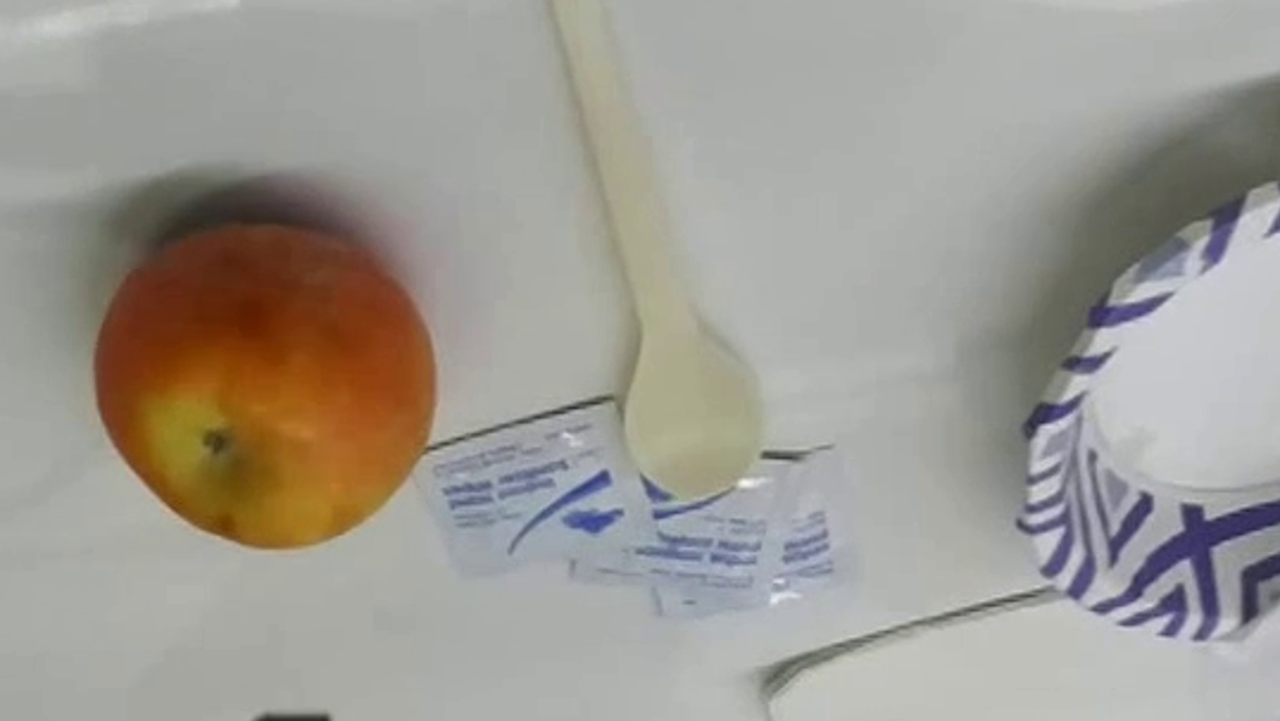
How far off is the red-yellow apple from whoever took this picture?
37.1 cm

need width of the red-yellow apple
7.5 cm

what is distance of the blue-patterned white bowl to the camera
47.4 cm

